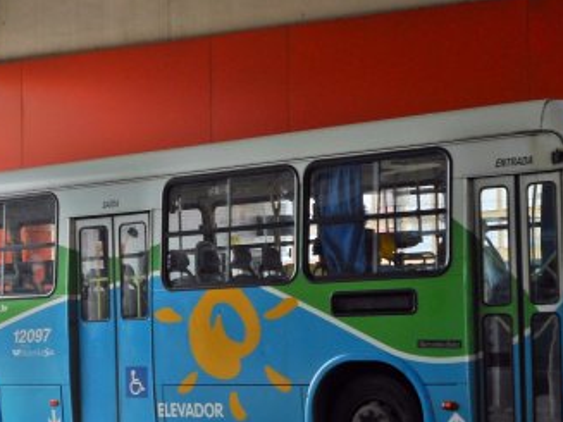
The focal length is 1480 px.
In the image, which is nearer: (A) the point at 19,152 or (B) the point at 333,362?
(B) the point at 333,362

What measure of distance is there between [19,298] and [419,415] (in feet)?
15.8

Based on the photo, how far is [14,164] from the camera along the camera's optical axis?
22128 millimetres

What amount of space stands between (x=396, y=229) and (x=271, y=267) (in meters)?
1.35

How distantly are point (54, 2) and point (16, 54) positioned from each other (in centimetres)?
102

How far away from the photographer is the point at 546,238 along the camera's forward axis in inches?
459

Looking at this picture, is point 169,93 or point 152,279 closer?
point 152,279

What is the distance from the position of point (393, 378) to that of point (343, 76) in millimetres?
7426

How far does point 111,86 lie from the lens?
2121 centimetres

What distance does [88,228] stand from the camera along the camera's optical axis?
580 inches

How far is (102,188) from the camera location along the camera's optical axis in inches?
578

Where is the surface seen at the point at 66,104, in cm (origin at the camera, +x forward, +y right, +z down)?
(2166, -316, -157)

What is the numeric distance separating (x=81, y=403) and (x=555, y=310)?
5325 mm

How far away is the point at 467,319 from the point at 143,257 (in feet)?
12.0

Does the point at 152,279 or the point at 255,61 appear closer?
the point at 152,279

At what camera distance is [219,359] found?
13664 millimetres

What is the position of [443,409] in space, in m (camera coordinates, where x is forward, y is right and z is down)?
(12.09, 1.31, 1.61)

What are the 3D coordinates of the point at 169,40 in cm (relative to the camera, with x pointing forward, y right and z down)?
(2082, -158, -240)

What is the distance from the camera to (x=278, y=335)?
43.4ft

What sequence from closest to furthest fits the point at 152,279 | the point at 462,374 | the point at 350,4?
the point at 462,374 → the point at 152,279 → the point at 350,4

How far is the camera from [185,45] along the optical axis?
2061 cm

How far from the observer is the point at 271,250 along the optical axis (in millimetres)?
13312

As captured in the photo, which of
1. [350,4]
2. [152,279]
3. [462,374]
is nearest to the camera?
[462,374]
